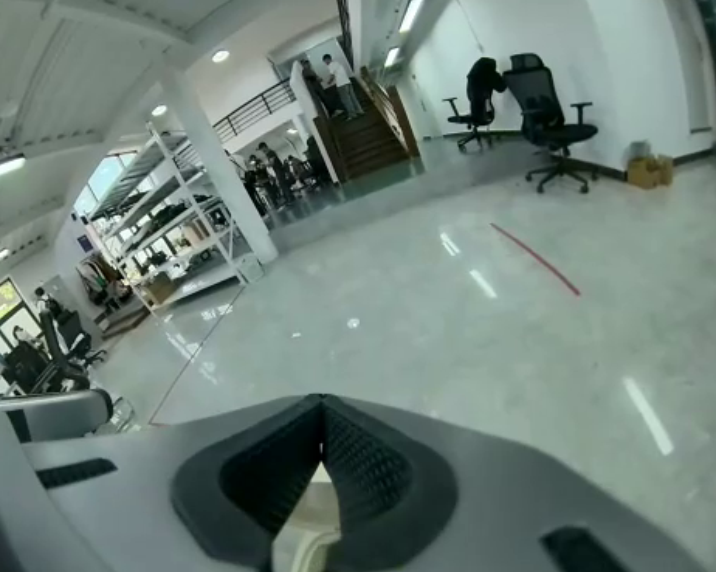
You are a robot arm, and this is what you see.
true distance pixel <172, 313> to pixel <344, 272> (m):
2.6
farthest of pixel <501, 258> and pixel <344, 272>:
pixel <344, 272>
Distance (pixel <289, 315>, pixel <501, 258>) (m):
1.3
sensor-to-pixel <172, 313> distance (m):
2.6
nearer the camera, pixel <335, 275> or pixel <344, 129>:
pixel <335, 275>
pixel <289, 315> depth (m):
1.5
